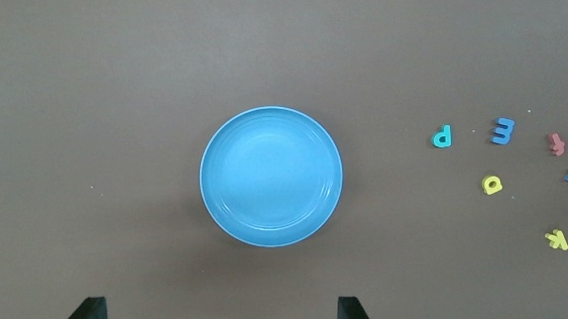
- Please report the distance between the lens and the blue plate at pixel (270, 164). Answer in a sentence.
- Along the camera's viewing axis, the blue plate at pixel (270, 164) is 22.0in out.
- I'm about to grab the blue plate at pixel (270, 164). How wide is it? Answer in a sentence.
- In reality, the blue plate at pixel (270, 164) is 7.8in wide.
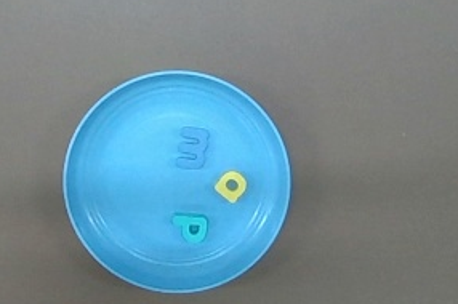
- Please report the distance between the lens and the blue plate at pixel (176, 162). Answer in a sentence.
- Along the camera's viewing axis, the blue plate at pixel (176, 162) is 21.9in out.
